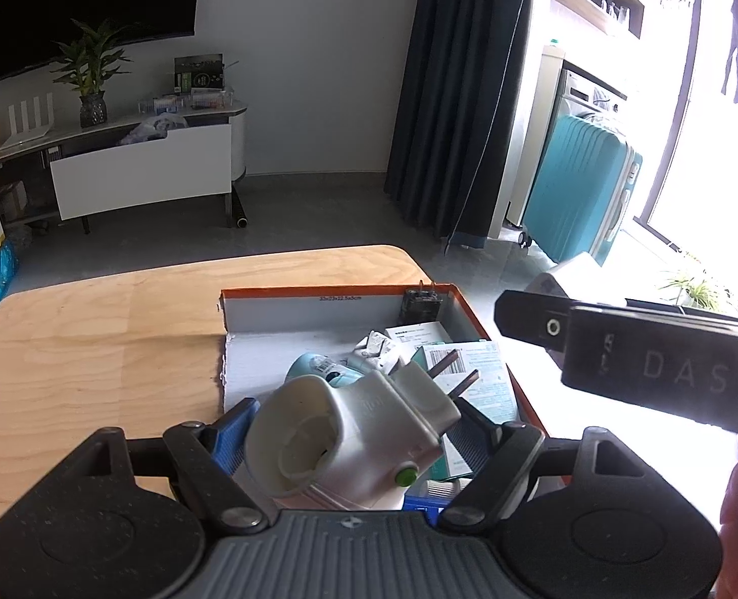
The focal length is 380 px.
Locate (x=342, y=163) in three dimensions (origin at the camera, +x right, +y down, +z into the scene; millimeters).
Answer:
(-113, -603, 1604)

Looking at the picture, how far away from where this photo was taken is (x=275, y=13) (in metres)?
1.083

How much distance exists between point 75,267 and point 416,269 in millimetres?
1102

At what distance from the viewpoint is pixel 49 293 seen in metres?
0.333

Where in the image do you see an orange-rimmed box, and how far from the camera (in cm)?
[306,294], 32.7 cm

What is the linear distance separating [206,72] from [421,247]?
1.008m

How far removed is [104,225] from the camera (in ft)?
3.812

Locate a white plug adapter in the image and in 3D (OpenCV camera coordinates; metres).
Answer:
(351, 439), at (-0.005, 0.039, 0.101)

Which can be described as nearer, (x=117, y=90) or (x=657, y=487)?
(x=657, y=487)

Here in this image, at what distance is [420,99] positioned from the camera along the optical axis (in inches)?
51.67

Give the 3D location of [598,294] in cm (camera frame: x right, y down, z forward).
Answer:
(9.7, -0.4, 14.0)

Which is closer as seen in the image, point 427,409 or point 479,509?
point 479,509

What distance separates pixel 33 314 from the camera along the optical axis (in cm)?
30.5

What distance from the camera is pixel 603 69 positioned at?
5.770ft

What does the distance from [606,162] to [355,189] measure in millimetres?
1052

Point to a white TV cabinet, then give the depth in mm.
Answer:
[144, 170], 910 mm

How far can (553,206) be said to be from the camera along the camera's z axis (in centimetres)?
128.6

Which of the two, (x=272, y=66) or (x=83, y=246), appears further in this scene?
(x=272, y=66)

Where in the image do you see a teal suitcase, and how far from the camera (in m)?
(579, 185), 1.139 m

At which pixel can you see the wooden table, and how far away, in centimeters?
[104, 337], 30.0 centimeters

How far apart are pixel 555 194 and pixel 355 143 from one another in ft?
2.796

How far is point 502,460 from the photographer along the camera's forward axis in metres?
0.078

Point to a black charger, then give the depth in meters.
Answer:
(420, 302), 0.339 meters
